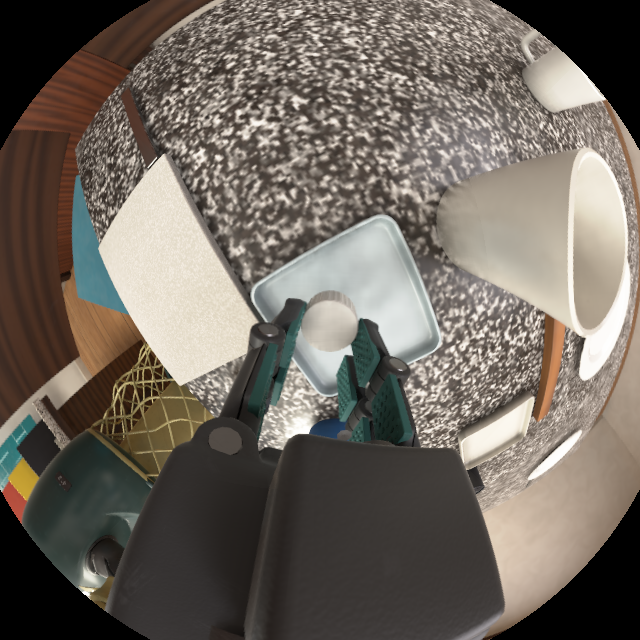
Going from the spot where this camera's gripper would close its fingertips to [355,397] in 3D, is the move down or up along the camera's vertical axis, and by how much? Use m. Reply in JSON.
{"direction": "down", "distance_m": 0.021}

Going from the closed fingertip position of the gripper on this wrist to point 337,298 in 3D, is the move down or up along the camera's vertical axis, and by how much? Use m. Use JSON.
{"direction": "up", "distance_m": 0.036}

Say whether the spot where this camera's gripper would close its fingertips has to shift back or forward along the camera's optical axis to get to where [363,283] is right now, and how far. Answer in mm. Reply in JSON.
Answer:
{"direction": "forward", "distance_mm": 41}

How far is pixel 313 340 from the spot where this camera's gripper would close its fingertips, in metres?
0.012

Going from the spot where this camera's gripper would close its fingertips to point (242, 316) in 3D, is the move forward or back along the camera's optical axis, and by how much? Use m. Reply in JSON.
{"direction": "forward", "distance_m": 0.052}

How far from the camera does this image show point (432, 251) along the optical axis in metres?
0.163

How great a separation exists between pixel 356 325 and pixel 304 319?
3.2cm

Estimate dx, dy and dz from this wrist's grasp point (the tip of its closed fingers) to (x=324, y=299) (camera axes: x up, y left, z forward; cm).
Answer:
(3.5, -0.1, -0.2)

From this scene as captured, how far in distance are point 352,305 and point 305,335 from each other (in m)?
0.037

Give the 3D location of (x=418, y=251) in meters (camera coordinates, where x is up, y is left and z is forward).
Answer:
(0.058, -0.083, 0.164)

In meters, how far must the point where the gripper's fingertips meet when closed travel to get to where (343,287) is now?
0.068

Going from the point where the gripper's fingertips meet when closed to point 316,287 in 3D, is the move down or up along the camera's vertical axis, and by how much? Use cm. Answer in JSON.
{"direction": "up", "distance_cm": 4.9}

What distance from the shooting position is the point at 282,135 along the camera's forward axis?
0.133 m

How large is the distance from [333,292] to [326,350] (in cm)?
3.9

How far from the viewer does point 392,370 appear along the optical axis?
0.301ft

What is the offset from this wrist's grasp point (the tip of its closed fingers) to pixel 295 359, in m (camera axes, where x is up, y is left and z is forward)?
(-0.013, 0.023, 0.059)

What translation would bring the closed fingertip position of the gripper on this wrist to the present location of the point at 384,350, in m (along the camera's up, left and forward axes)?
(0.007, -0.032, -0.026)

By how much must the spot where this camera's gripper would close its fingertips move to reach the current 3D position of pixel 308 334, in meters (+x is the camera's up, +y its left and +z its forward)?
(0.013, 0.009, 0.004)

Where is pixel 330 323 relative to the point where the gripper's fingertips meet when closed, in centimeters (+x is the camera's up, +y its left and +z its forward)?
(2.0, -0.5, 0.0)

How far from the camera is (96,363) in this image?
1.412m
